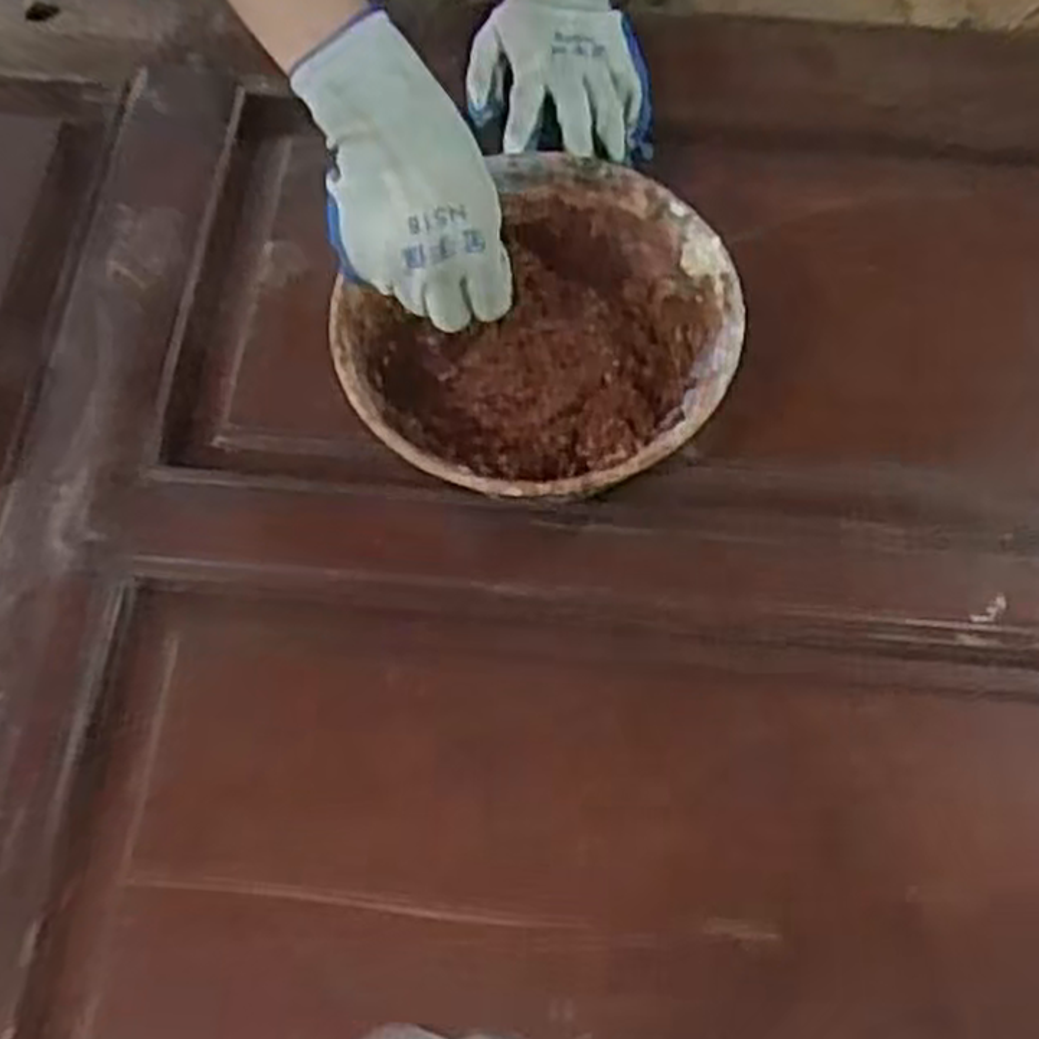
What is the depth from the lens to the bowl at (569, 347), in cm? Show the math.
Edge pixels: (327, 324), (746, 324)
Physical size parallel to the image plane ≈ 23.4 cm
Size in pixels = 746 − 327 = 419 px
Focal length ≈ 1120 px
Distance = focal length × physical size / size in pixels = 1120 × 23.4 / 419 = 62.5 cm
